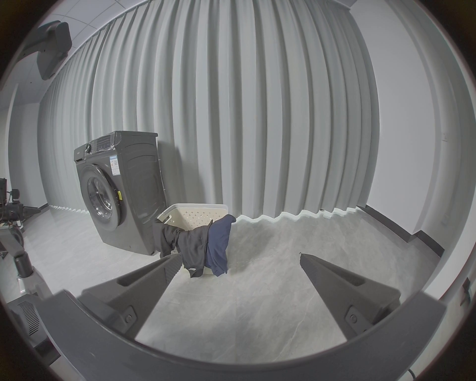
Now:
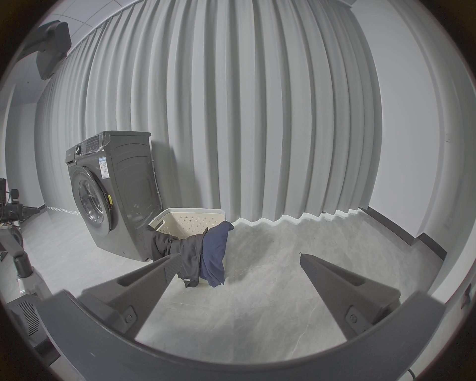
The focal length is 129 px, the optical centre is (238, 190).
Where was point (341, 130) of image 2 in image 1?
[338, 130]
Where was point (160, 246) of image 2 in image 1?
[168, 237]
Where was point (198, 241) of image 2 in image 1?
[204, 231]
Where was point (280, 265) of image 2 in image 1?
[279, 257]
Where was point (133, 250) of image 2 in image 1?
[140, 244]
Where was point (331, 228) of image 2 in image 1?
[329, 225]
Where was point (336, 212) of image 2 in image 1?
[334, 210]
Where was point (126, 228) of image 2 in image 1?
[134, 222]
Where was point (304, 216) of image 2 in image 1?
[303, 213]
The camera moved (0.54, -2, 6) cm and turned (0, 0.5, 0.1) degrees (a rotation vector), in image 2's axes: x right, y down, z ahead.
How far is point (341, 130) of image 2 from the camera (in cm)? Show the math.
Match in image 1: (338, 130)
Lens distortion: too large to triangulate
Depth ~ 90.6 cm
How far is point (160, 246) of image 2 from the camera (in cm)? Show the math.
Match in image 1: (168, 237)
Lens distortion: too large to triangulate
Depth ~ 47.3 cm
